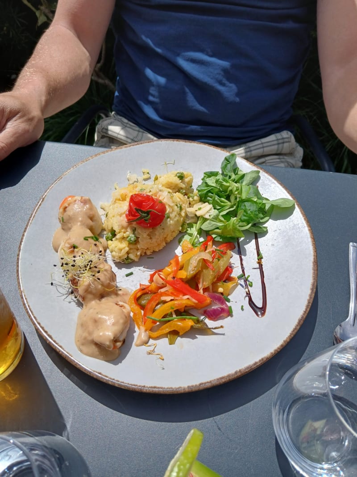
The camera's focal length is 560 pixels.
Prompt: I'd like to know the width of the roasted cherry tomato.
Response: ~1.3 inches

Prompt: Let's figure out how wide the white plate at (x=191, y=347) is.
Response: ~10.8 inches

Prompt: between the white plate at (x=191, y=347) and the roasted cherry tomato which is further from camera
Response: the roasted cherry tomato

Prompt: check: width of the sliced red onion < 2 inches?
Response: yes

